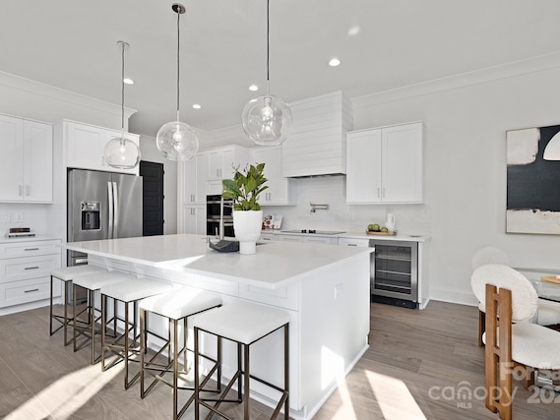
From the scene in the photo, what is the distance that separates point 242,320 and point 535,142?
151 inches

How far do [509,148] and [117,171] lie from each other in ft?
17.3

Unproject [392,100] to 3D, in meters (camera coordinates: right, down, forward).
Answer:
(1.64, -1.59, 4.38)

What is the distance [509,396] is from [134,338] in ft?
8.44

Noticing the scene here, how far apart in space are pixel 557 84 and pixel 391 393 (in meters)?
3.77

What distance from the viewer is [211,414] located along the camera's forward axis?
67.1 inches

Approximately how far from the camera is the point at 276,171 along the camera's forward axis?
5.24 metres

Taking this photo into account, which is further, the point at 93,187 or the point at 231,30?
the point at 93,187

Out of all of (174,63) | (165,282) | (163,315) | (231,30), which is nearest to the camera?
(163,315)

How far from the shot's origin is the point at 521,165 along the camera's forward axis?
3.45 metres

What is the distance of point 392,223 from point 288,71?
95.9 inches

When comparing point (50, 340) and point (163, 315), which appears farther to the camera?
point (50, 340)

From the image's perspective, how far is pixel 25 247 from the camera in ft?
12.4

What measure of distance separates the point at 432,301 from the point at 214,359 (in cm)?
312

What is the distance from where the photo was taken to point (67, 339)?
2881 millimetres

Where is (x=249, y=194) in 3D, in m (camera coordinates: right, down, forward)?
(-0.23, -0.12, 2.27)

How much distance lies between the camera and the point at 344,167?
448 cm

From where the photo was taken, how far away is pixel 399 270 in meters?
3.84

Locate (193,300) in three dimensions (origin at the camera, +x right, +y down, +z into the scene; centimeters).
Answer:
(-54, 57, 192)

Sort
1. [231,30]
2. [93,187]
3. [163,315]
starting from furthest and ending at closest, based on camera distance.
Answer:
[93,187]
[231,30]
[163,315]

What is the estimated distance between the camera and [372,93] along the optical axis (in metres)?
4.42

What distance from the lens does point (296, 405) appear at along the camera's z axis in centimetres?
171

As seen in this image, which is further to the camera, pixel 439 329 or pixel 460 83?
pixel 460 83
